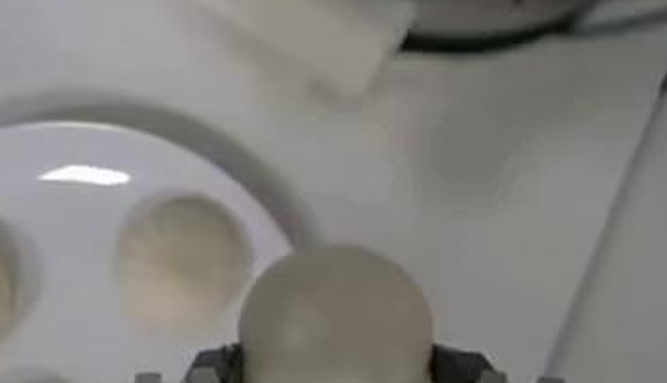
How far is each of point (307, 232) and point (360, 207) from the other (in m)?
0.042

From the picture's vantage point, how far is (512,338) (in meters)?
0.472

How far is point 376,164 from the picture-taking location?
45.2cm

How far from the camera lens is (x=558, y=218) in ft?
1.599

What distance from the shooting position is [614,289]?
19.14 inches

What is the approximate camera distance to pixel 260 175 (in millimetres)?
430

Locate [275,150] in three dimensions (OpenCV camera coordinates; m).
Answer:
(-0.040, -0.028, 0.434)

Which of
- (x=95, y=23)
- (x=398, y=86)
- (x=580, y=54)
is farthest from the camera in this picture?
(x=580, y=54)

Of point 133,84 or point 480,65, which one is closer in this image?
point 133,84

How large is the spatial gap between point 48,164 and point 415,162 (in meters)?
0.248

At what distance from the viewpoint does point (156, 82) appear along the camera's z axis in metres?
0.415

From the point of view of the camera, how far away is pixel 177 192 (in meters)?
0.397

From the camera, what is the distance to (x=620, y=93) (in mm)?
508

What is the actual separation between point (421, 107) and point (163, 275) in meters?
0.218

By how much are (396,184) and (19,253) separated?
0.255m

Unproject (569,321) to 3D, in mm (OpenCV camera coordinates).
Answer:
(180, 100, 483)

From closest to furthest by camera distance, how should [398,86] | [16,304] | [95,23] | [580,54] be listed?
[16,304] → [95,23] → [398,86] → [580,54]

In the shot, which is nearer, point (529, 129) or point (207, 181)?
point (207, 181)

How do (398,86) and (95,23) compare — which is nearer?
(95,23)

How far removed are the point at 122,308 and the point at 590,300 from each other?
344mm

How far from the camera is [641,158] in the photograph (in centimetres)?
50.5

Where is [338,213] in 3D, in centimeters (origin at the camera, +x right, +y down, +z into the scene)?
(0.3, 1.6, 44.3)

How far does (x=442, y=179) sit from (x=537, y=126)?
0.292 ft
